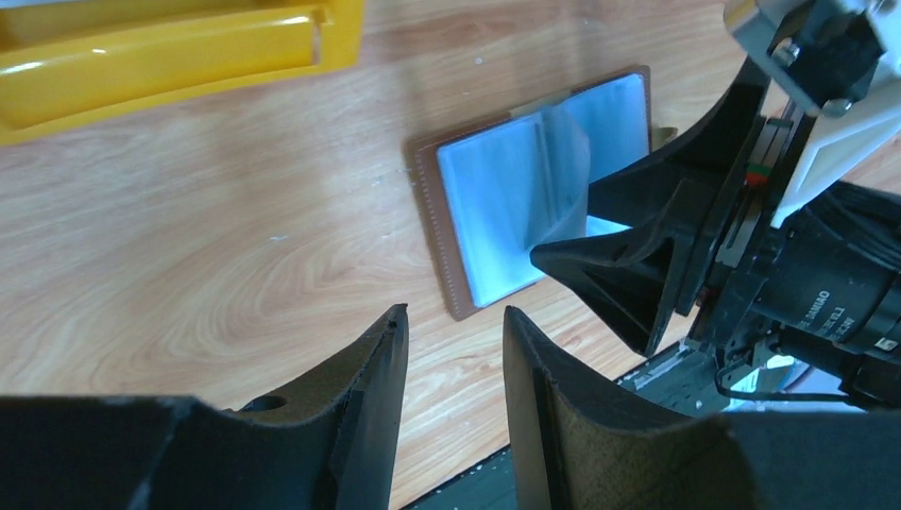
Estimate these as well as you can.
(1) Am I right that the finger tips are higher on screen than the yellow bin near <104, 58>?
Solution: no
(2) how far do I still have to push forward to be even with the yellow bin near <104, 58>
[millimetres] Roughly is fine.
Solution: 40 millimetres
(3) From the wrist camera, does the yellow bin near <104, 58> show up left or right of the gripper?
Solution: left
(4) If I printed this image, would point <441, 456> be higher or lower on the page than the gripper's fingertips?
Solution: lower
